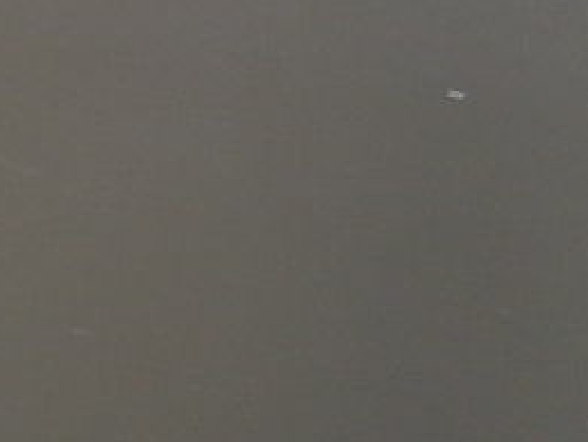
Q: The spot at (164, 420) and the spot at (21, 257): distance, in m? No need to be exact.
A: 0.07 m
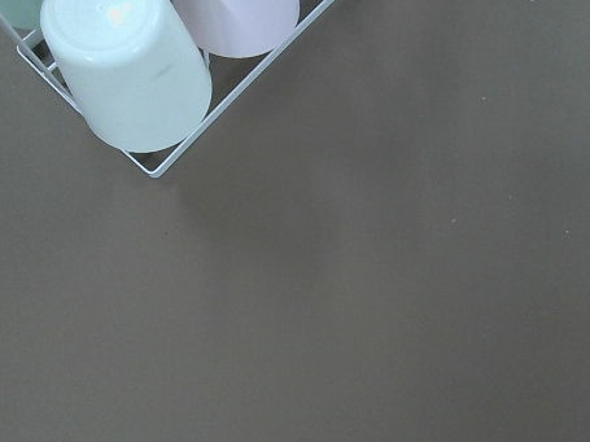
Q: The spot at (296, 427) and the spot at (244, 265): distance, in m? No need to be exact.
A: 0.11 m
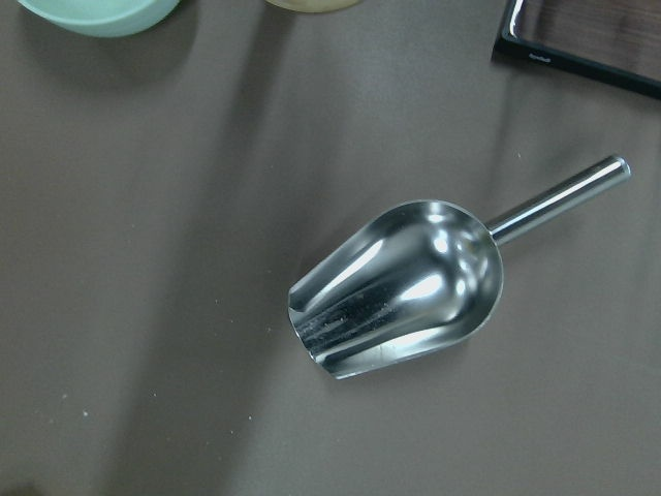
Q: The spot at (229, 147) and the spot at (601, 301): distance, in m? No need to be exact.
A: 0.29 m
